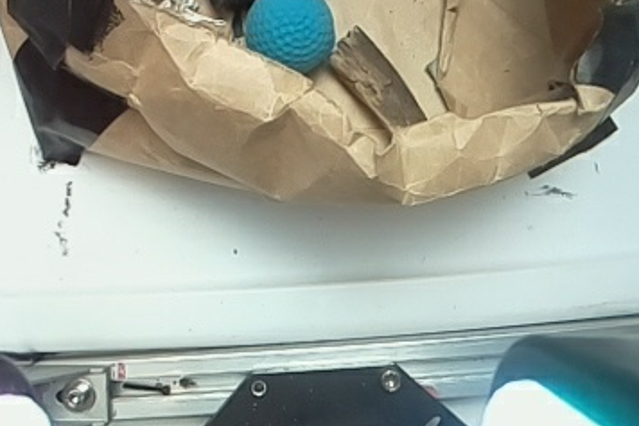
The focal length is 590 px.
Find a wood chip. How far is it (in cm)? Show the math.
Location: (379, 79)
Edges: (357, 100), (395, 69)
Span in pixels = sqrt((395 - 357)^2 + (100 - 69)^2) = 49 px
Physical span: about 2.4 cm
Depth = focal length * physical span / span in pixels = 590 * 2.4 / 49 = 28.9 cm
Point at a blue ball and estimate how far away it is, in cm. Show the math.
Location: (289, 26)
Edges: (251, 4), (334, 45)
Span in pixels = sqrt((334 - 251)^2 + (45 - 4)^2) = 93 px
Physical span: about 4.2 cm
Depth = focal length * physical span / span in pixels = 590 * 4.2 / 93 = 26.6 cm
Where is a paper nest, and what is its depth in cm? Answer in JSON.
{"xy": [237, 101], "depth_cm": 18.7}
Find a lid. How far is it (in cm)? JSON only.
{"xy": [293, 265], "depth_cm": 29.1}
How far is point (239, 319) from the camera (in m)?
0.290
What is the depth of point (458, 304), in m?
0.287
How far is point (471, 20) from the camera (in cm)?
29.1
